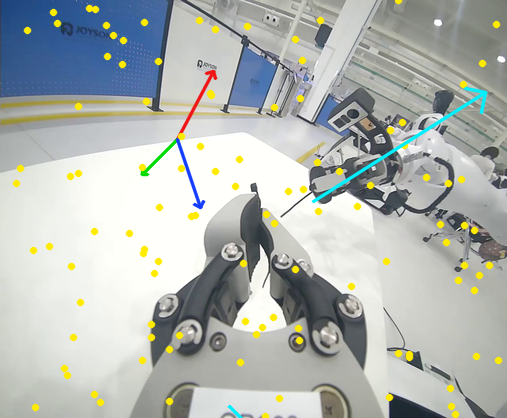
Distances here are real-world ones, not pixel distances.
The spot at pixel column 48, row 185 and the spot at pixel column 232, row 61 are 3.34 m apart.
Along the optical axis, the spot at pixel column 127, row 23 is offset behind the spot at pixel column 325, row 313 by 1.42 m.
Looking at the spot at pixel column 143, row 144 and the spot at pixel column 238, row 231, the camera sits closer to the spot at pixel column 238, row 231.
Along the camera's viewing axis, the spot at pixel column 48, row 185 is 0.25 m out.
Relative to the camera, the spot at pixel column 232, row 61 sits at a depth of 2.77 m.
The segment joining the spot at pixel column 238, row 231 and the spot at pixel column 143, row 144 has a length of 1.87 m.
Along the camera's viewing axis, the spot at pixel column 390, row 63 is 4.04 m out.
